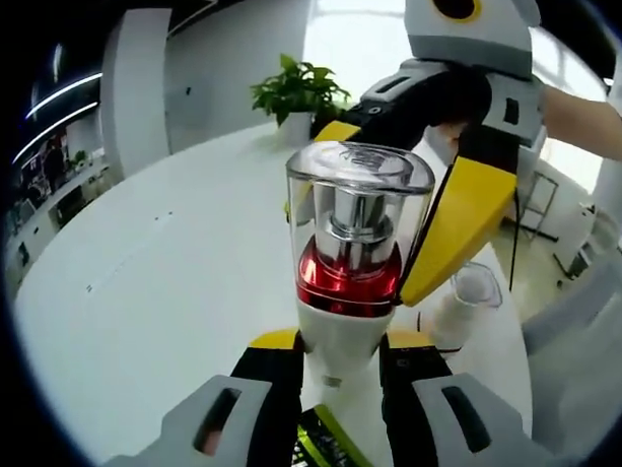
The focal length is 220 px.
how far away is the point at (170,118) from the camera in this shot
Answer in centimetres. around 229.1 centimetres
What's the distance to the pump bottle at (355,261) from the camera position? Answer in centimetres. around 6.3 centimetres
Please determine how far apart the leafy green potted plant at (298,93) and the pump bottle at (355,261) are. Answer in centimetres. around 75.0 centimetres
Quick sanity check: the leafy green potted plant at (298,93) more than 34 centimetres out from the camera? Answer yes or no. yes
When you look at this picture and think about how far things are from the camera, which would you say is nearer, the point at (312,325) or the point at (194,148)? the point at (312,325)
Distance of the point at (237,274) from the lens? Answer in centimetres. around 24.4 centimetres
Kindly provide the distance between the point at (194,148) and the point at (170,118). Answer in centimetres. around 240.6 centimetres
